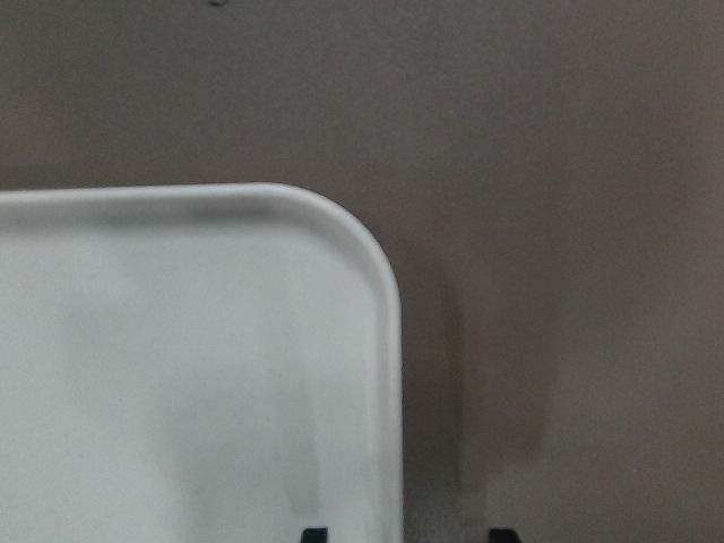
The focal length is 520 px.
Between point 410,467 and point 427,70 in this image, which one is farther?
point 410,467

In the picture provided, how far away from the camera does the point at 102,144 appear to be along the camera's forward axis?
0.142 meters

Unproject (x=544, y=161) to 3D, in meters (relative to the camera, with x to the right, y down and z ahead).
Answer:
(0.050, -0.030, 0.143)

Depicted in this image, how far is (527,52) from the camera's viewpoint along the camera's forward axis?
0.452 ft

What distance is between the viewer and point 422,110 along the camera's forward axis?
0.461 feet

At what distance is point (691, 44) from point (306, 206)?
111 mm

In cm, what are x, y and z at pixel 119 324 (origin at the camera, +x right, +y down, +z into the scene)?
(-6.7, 1.5, 14.3)

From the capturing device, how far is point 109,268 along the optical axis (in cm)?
14.1

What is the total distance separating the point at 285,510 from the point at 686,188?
14.6cm

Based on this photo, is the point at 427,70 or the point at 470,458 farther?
the point at 470,458

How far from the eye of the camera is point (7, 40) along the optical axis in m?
0.136

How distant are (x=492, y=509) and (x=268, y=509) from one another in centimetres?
6.9

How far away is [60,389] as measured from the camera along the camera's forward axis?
14.6 centimetres

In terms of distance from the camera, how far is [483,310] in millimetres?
151

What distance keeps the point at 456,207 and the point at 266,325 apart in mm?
62

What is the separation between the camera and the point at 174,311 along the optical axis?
143 mm

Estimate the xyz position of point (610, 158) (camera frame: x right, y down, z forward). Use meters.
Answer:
(0.068, -0.030, 0.143)

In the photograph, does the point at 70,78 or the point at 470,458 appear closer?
the point at 70,78

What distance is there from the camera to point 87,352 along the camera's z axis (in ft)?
0.474

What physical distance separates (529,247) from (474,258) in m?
0.016

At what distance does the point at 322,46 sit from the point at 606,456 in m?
0.145
